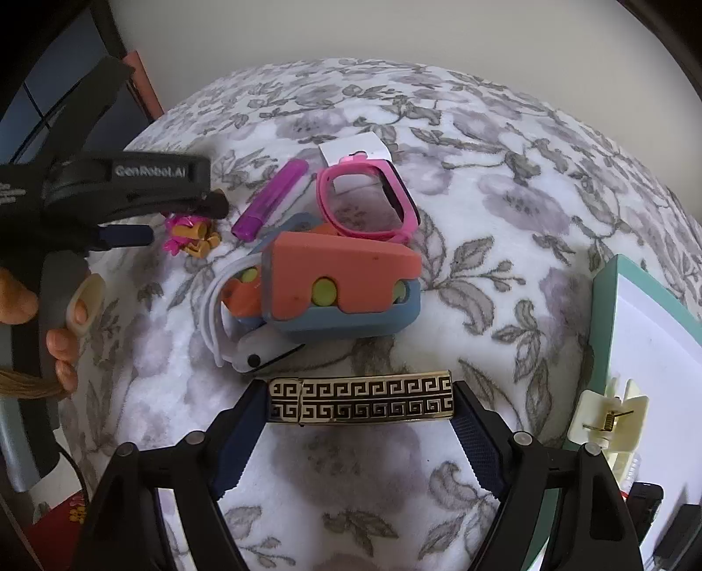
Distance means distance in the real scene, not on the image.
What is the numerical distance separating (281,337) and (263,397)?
26 mm

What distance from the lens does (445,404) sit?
100 millimetres

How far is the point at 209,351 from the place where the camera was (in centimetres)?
13.7

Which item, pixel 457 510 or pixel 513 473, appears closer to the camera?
pixel 513 473

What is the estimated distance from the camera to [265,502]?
102 millimetres

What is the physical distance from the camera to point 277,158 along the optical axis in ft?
0.669

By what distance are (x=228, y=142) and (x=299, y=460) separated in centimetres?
30.8

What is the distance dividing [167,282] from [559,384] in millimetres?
257

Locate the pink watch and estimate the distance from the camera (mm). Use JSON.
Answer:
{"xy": [368, 206], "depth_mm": 165}

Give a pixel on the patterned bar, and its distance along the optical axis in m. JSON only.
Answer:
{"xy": [360, 402], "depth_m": 0.104}

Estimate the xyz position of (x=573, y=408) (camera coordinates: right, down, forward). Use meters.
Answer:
(0.114, 0.052, 0.100)

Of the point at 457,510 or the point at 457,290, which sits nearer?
the point at 457,510

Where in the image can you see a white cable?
(215, 316)

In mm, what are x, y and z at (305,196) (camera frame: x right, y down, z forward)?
(-36, -79, 177)

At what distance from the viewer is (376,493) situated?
10.0cm

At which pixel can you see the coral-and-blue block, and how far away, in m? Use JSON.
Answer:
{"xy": [342, 289], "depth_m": 0.100}

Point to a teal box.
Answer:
[649,351]

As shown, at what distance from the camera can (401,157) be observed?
0.183 meters

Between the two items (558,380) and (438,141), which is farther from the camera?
(438,141)

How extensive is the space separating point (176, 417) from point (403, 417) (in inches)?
5.01

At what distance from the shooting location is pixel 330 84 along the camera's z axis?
0.919 feet

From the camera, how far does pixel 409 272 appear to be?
117 millimetres
